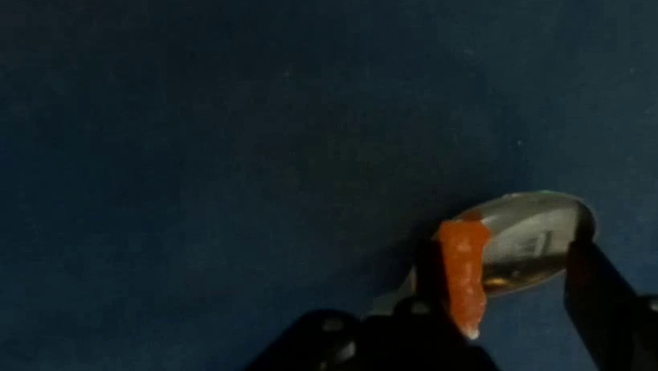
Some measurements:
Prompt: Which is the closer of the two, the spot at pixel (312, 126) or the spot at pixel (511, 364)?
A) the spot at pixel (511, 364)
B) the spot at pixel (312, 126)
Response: B

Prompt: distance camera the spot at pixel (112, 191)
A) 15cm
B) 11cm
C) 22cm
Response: A

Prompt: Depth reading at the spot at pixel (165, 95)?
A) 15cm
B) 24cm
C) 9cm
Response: A

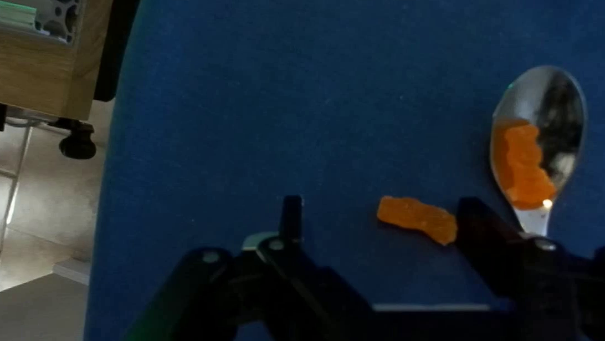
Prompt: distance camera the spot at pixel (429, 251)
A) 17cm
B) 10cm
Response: A

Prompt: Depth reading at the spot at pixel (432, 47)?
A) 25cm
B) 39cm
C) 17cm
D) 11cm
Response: C

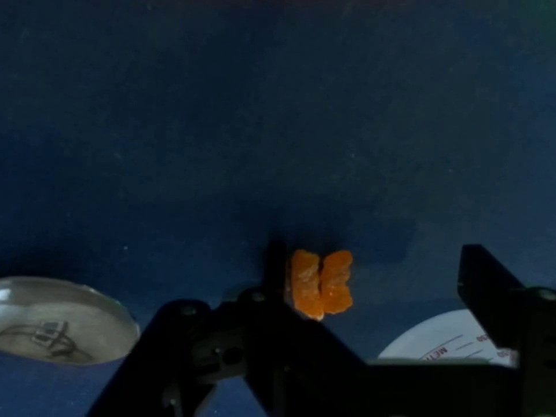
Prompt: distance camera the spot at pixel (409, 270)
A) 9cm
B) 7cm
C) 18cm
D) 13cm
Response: C

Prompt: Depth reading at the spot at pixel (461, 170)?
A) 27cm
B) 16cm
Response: B

